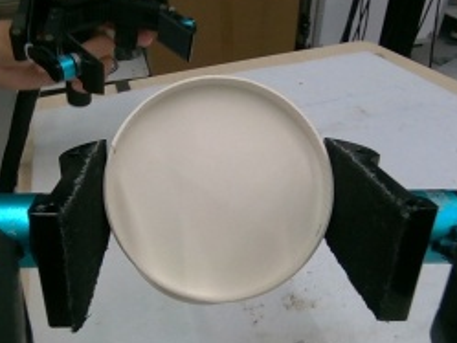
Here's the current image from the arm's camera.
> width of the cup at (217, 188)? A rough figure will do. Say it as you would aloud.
five centimetres
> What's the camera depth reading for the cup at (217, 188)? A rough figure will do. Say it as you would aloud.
ten centimetres
